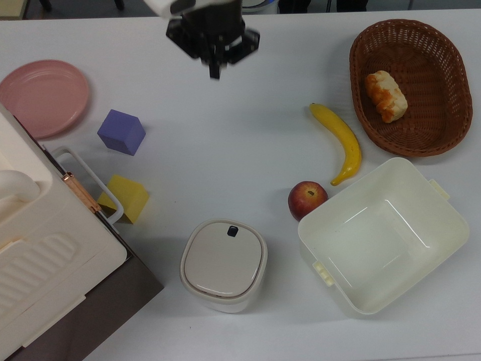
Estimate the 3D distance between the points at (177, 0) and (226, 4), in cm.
6.7
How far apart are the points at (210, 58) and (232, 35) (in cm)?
6.0
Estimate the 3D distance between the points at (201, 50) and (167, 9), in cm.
14.2
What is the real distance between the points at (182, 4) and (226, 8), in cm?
6.4
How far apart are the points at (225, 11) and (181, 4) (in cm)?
6.5
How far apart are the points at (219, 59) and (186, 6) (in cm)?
15.2
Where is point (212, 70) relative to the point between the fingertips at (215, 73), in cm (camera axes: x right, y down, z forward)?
-0.1, 0.1, -2.0
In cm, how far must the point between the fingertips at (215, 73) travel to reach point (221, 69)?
2.4
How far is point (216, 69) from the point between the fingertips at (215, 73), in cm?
2.6
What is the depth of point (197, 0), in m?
0.484
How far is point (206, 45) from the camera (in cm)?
60.3
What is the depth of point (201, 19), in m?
0.531
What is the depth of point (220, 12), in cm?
52.5
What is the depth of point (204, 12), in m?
0.521
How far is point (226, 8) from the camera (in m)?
0.522
